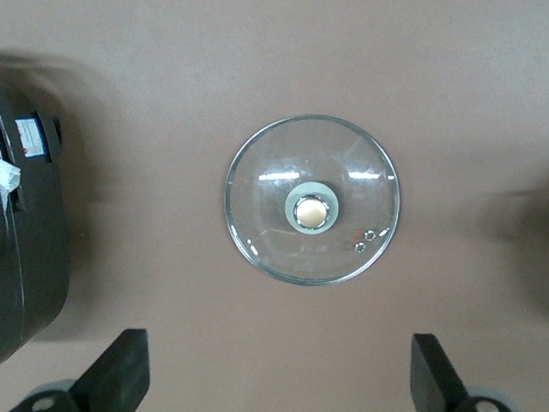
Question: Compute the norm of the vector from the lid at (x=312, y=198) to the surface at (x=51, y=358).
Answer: It comes to 18.8 in.

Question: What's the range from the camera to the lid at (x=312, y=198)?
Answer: I'd say 22.2 in.

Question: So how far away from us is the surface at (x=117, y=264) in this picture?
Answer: The camera is 26.1 in from the surface at (x=117, y=264).

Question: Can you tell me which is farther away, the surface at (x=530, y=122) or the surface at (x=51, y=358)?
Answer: the surface at (x=51, y=358)

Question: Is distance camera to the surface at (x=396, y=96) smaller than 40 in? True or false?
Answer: true

